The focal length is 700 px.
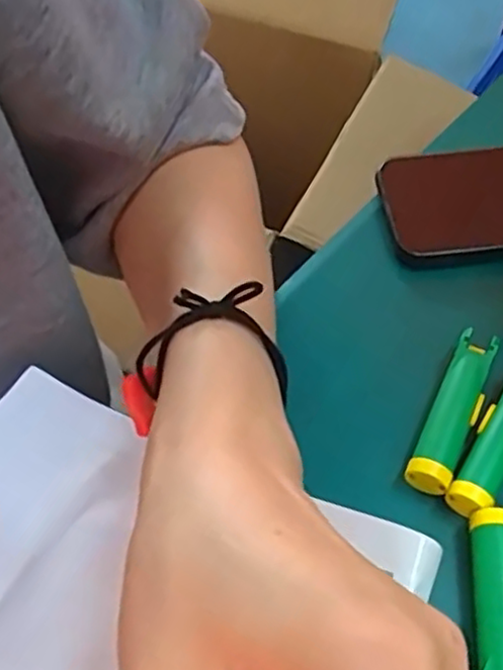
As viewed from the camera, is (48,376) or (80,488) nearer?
(80,488)

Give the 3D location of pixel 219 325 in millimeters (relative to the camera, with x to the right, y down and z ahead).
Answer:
(-9, -3, 226)

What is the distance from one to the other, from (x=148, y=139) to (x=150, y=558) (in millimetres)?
184

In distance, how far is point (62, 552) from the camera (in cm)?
28.6

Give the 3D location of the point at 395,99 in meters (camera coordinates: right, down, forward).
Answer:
(0.188, -0.302, 0.902)

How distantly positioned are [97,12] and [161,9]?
0.031 metres

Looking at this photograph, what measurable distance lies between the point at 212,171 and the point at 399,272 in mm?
126

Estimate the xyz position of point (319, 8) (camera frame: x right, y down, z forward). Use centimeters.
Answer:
(10.3, -47.5, 104.5)

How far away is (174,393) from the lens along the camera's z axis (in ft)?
0.658

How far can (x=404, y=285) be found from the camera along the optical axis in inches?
14.74

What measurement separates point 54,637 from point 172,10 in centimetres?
25.3

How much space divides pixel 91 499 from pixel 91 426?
0.120 feet

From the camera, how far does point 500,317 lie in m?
0.345

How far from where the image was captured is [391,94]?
91.2 cm

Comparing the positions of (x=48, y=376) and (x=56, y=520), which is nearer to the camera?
(x=56, y=520)

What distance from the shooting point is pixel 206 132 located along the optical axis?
31.7cm

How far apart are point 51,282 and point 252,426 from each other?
166 millimetres

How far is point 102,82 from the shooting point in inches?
11.03

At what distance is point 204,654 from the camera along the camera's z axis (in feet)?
0.456

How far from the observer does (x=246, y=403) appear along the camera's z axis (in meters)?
0.205
